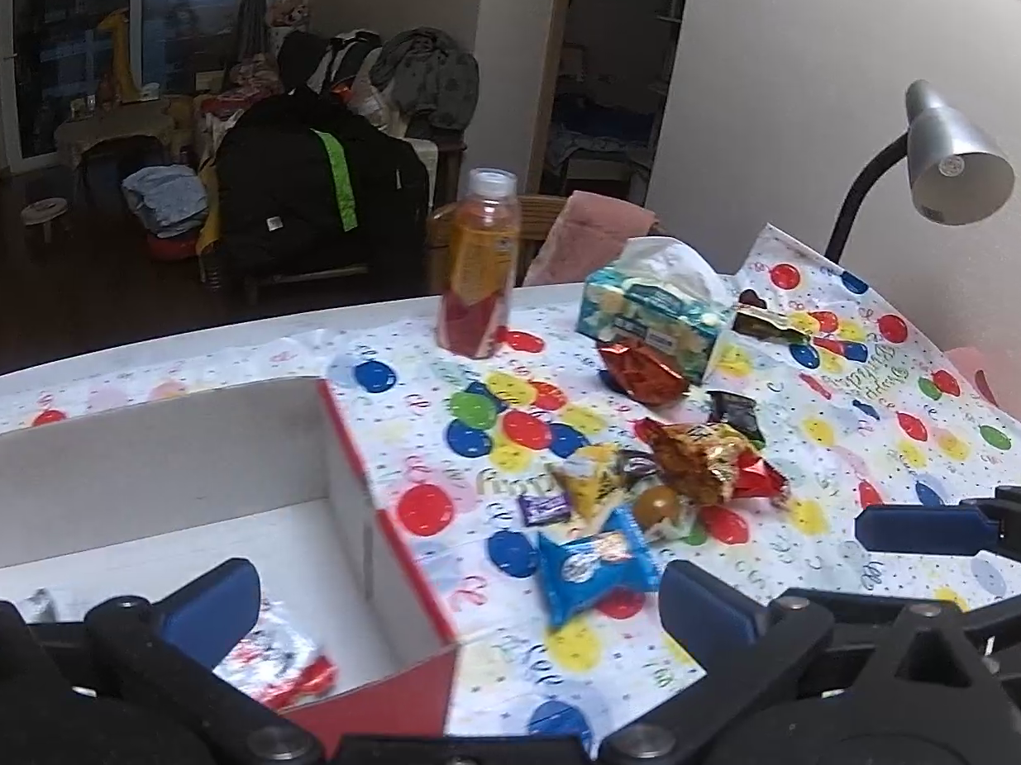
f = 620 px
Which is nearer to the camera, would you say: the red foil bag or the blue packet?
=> The blue packet.
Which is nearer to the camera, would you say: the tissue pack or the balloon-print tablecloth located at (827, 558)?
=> The balloon-print tablecloth.
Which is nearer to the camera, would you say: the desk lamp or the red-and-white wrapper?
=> The red-and-white wrapper.
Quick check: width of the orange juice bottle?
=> Approximately 6.3 centimeters.
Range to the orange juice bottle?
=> Approximately 55.8 centimeters.
